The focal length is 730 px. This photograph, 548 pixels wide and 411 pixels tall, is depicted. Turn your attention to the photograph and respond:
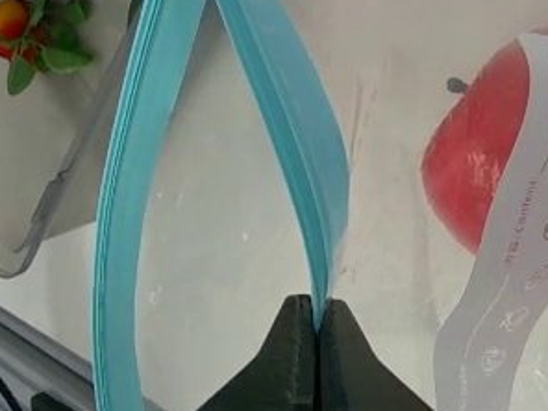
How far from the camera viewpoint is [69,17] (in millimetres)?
490

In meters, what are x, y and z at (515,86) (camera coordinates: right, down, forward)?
(0.069, -0.034, 0.202)

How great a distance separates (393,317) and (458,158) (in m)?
0.158

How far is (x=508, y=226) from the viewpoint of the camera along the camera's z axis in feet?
0.693

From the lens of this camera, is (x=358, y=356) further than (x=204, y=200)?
No

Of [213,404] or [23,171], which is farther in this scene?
[23,171]

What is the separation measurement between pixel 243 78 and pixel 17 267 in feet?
0.557

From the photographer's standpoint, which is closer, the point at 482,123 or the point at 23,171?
the point at 482,123

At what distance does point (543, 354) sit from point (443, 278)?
0.184 feet

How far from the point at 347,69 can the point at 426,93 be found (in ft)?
0.153

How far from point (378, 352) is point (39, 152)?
0.309m

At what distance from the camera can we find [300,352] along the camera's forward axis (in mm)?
110

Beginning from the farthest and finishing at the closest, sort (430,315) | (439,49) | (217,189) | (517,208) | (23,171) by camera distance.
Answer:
(23,171), (217,189), (430,315), (439,49), (517,208)

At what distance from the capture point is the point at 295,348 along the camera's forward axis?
111 millimetres

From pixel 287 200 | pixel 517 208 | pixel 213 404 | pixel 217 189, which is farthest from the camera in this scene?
pixel 217 189

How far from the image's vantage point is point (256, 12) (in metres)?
0.129

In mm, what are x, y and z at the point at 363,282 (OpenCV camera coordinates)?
(46, 39, 367)

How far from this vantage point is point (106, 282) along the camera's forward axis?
165 millimetres

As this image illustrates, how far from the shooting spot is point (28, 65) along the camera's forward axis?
19.43 inches

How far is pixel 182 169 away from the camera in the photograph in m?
0.451

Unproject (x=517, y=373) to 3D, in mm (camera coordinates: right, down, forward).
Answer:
(108, 75, 314)

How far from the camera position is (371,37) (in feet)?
1.119

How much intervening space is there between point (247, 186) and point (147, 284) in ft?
0.411
